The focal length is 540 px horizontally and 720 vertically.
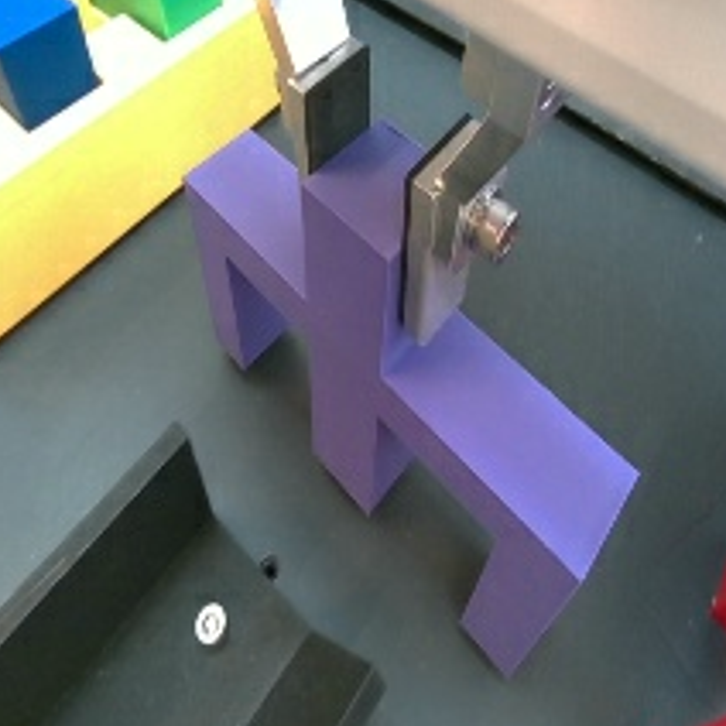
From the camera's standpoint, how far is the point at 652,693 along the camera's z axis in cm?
18.5

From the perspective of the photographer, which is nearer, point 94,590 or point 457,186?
point 457,186

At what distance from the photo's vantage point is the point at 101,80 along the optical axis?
0.806 ft

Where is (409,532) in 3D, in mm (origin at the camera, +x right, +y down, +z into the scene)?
(18, 49, 208)

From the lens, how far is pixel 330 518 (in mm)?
208

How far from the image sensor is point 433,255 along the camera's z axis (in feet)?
0.404

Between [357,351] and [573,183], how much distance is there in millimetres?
210

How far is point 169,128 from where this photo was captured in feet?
0.873

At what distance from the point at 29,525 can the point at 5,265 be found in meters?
0.086

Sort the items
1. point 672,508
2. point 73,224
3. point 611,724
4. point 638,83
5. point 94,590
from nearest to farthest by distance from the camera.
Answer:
point 638,83, point 94,590, point 611,724, point 672,508, point 73,224

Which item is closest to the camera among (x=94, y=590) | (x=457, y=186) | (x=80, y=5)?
(x=457, y=186)

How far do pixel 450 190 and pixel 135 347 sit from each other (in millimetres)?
180

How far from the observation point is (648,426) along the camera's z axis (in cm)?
23.5

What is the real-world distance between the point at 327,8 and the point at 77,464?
16.7 cm

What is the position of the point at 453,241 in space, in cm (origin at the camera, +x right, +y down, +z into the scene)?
(2.0, -2.0, 11.6)

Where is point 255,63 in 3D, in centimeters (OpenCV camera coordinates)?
(-6.0, -12.5, 29.5)

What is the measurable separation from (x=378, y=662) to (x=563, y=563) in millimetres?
82

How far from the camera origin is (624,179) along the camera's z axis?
313 mm

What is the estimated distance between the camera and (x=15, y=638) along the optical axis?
0.140m

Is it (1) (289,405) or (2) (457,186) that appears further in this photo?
(1) (289,405)

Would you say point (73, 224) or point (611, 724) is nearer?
point (611, 724)

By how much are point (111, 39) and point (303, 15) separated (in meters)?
0.182

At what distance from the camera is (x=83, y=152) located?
0.234 meters
